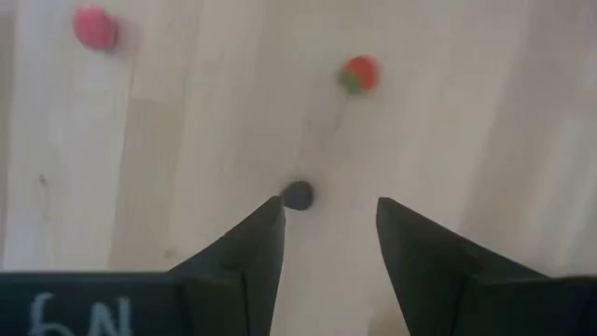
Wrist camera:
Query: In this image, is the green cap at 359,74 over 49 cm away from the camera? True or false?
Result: false
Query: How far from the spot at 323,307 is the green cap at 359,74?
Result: 19.2 cm
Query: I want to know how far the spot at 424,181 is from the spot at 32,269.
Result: 34.1 cm
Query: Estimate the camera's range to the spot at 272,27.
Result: 22.3 cm
